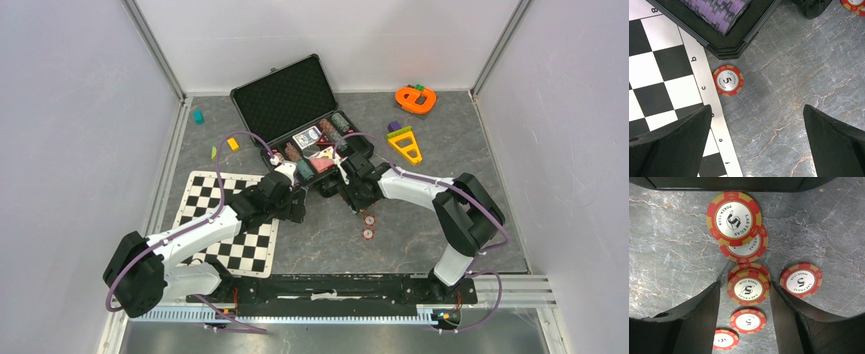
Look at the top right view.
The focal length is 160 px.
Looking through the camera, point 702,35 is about 14.3 cm away.
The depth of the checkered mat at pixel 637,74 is 19.9 cm.
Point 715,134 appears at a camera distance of 21.7 cm.
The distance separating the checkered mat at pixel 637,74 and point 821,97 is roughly 24.0 cm.
